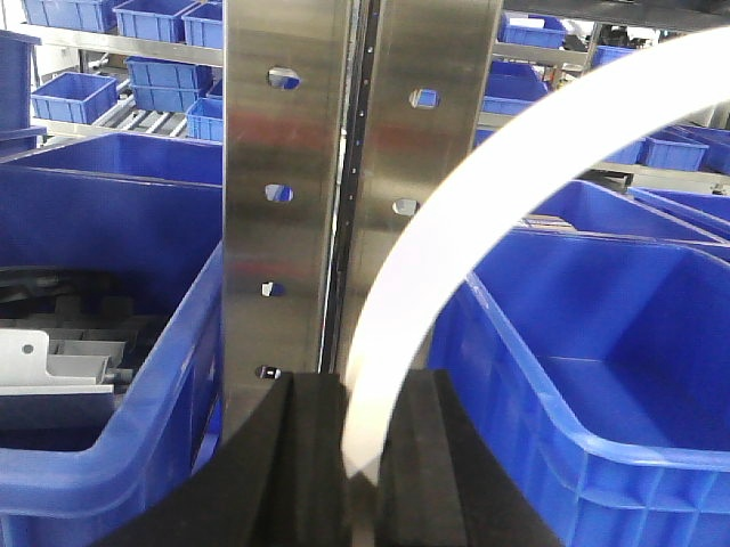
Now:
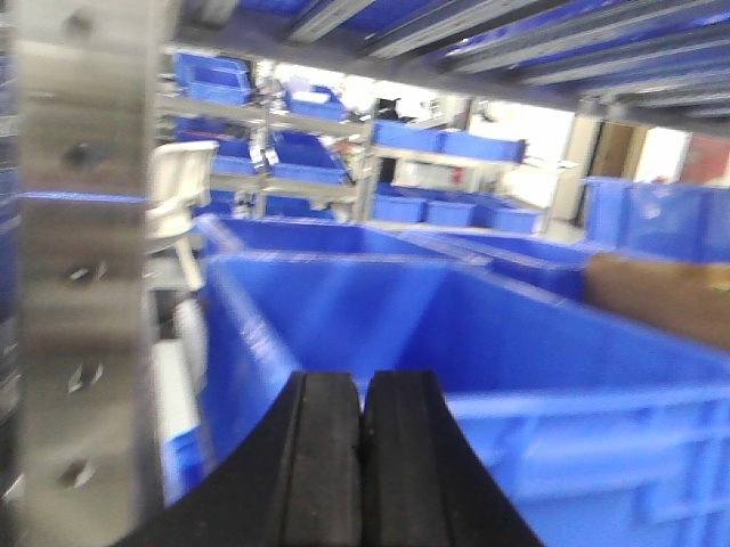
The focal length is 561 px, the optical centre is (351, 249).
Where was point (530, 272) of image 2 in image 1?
out of view
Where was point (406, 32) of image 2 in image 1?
out of view
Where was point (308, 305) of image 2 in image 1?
[523, 276]
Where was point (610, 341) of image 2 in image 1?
out of view
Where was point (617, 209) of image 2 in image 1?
out of view
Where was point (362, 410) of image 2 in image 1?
on the gripper
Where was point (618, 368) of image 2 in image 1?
out of view
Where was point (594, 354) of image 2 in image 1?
out of view
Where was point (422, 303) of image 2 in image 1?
[650, 286]
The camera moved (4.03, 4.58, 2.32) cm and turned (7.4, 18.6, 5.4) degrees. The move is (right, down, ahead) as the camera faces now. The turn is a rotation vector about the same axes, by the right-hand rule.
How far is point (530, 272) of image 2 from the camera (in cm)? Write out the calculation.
Same point in image 1: out of view, so can't triangulate
Depth ≈ 84.7 cm
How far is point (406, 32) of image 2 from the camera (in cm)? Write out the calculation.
Same point in image 1: out of view, so can't triangulate
Depth ≈ 83.8 cm
